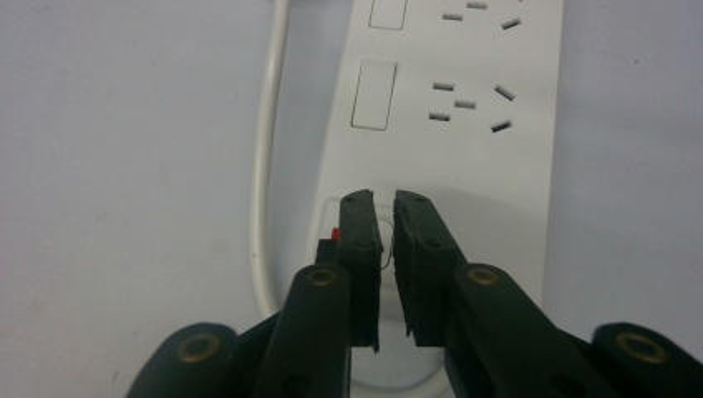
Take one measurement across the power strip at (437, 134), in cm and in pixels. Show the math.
Real span ≈ 8.3 cm
Opposite edges: (331, 118), (550, 151)
Apparent span = √((550 − 331)² + (151 − 118)²) = 221 px
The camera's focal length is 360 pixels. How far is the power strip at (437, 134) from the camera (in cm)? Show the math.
Distance = focal length × real span ÷ apparent span = 360 × 8.3 ÷ 221 = 13.5 cm
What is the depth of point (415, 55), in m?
0.14
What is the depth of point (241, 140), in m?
0.17
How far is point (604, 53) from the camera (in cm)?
16.3
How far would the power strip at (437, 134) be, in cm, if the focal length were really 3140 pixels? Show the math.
Distance = focal length × real span ÷ apparent span = 3140 × 8.3 ÷ 221 = 117.9 cm
